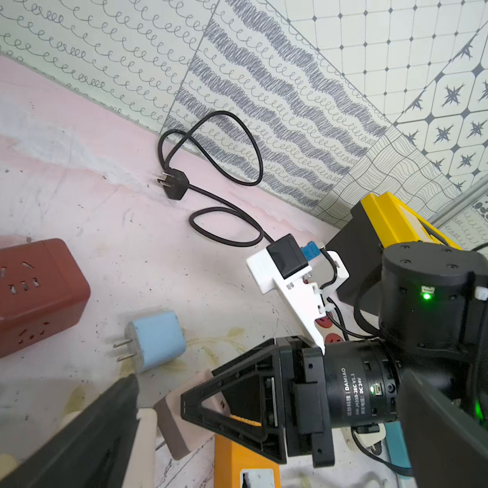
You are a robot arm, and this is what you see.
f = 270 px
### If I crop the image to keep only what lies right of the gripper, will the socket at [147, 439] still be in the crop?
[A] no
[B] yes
[A] no

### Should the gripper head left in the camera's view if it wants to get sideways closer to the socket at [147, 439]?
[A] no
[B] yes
[B] yes

